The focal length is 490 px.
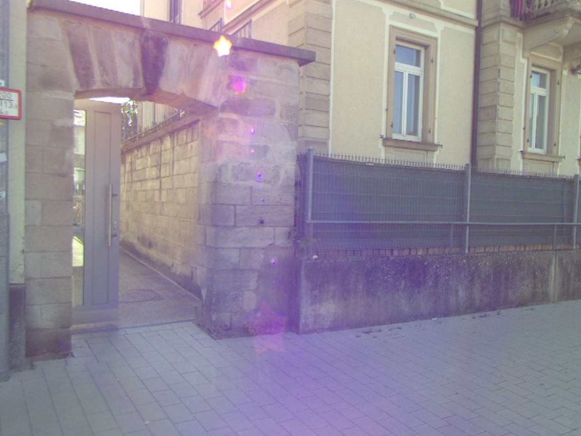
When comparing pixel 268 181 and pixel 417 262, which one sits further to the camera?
pixel 417 262

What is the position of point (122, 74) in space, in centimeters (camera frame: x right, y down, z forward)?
(-147, -120, 421)

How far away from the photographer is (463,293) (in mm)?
6404

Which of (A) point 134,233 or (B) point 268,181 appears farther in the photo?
(A) point 134,233

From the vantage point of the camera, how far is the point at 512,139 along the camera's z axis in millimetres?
11788

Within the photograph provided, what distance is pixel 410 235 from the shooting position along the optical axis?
6158 mm

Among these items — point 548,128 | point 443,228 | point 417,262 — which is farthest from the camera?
point 548,128

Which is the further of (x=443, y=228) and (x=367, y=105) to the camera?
(x=367, y=105)

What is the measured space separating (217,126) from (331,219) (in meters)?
1.59

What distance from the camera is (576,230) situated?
8.21 meters

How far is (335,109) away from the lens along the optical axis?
950 cm

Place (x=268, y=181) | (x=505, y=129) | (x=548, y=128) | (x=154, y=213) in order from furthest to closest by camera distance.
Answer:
(x=548, y=128)
(x=505, y=129)
(x=154, y=213)
(x=268, y=181)

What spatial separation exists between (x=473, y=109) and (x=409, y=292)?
7.01 m

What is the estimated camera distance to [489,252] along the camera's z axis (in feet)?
21.9

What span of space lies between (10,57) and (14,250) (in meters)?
1.39

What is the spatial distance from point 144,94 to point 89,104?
613 mm

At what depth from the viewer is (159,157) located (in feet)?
25.9

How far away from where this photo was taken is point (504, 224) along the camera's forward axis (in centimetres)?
714

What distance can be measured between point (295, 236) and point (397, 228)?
1544 mm

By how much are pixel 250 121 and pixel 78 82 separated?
163cm

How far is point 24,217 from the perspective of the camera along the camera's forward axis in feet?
12.6

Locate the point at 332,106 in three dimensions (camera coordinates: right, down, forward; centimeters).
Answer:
(79, -207, 947)

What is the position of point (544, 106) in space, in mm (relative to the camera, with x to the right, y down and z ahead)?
(6319, -2687, 12597)
